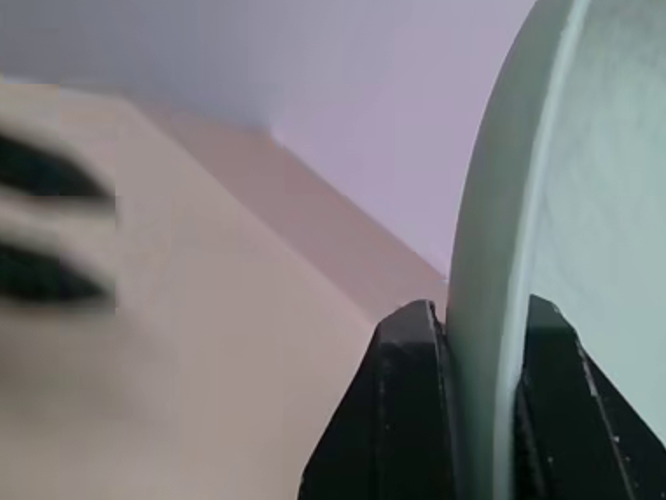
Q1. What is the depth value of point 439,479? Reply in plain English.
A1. I'd estimate 59 millimetres.

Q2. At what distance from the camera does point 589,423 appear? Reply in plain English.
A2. 63 millimetres or so.

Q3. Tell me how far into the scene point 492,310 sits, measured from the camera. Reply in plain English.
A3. Looks like 71 millimetres.

